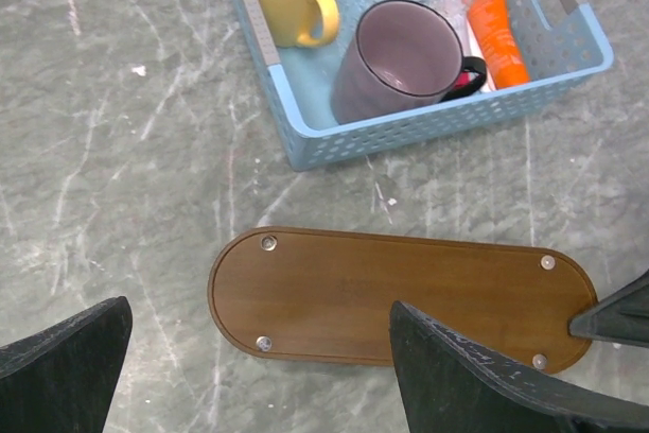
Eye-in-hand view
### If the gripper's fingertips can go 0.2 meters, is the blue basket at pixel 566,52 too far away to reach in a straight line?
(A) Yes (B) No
A

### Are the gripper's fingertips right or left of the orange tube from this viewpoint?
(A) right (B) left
B

